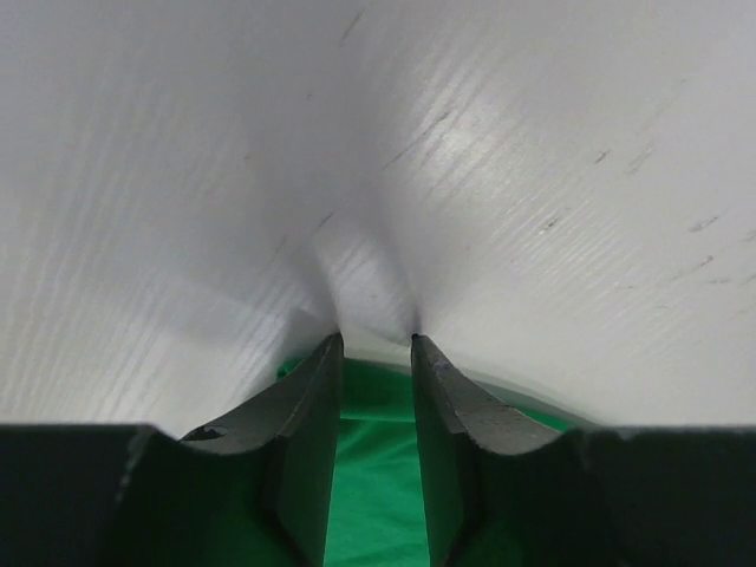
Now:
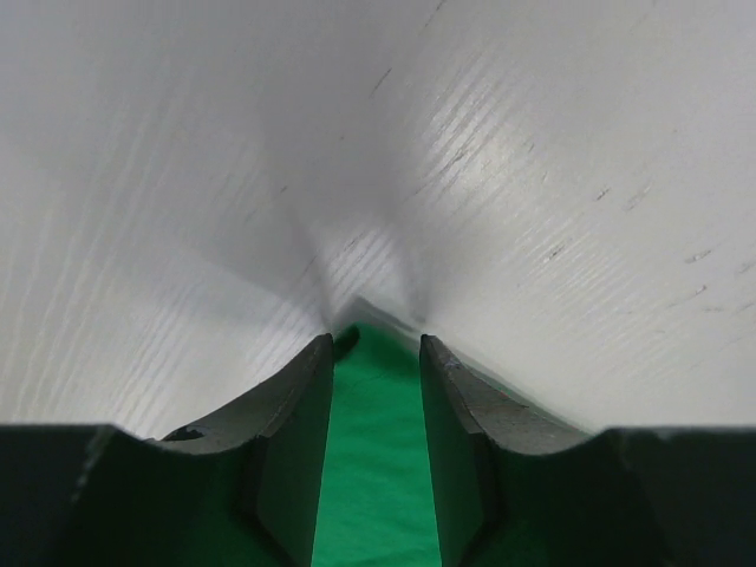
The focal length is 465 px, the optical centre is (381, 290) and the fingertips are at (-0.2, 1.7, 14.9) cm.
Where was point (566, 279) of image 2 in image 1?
[563, 252]
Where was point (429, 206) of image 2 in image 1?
[411, 174]
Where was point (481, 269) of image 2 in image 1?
[471, 246]
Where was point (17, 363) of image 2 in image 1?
out of view
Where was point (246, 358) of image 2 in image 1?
[227, 381]
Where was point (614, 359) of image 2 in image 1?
[615, 338]
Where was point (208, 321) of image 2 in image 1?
[185, 339]
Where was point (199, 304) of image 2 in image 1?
[175, 319]
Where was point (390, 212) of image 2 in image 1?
[368, 182]
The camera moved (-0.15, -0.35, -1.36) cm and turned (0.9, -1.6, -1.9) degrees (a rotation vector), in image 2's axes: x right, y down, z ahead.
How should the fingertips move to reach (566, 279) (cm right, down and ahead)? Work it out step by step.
Same point in image 1: (563, 252)
Lens distortion: small
With the camera's turn undone = (563, 252) rotated by (-0.9, 1.6, 1.9) degrees = (579, 265)
Shift in y = 265 - 279 = -14 px
Pixels from centre = 265 - 290 = -25 px
Depth = (focal length * move down - pixels from centre * move ahead) / shift = (465 * (-0.35) - (-25) * (-1.36)) / (-14) = (-162.75 - 34) / (-14) = -196.75 / (-14) = 14.1 cm
Right of the camera = (x - centre x) * depth / focal length = (566 - 381) * 14.1 / 465 = 5.6 cm
Down from the camera = (y - centre y) * depth / focal length = (279 - 290) * 14.1 / 465 = -0.3 cm
From the fingertips = (right, down, depth) - fingertips = (5.6, -0.3, 14.1) - (-0.2, 1.7, 14.9) = (5.8, -2.0, -0.8) cm
Between the fingers? no
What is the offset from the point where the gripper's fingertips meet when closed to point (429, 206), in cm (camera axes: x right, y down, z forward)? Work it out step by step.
Same point in image 1: (411, 174)
Lens distortion: small
With the camera's turn undone = (411, 174) rotated by (-0.9, 1.6, 1.9) degrees = (428, 183)
Shift in y = 183 - 206 = -23 px
Pixels from centre = 183 - 290 = -107 px
Depth = (focal length * move down - pixels from centre * move ahead) / shift = (465 * (-0.35) - (-107) * (-1.36)) / (-23) = (-162.75 - 145.52) / (-23) = -308.27 / (-23) = 13.4 cm
Right of the camera = (x - centre x) * depth / focal length = (429 - 381) * 13.4 / 465 = 1.4 cm
Down from the camera = (y - centre y) * depth / focal length = (206 - 290) * 13.4 / 465 = -2.4 cm
From the fingertips = (right, down, depth) - fingertips = (1.4, -2.4, 13.4) - (-0.2, 1.7, 14.9) = (1.6, -4.1, -1.5) cm
Between the fingers? no
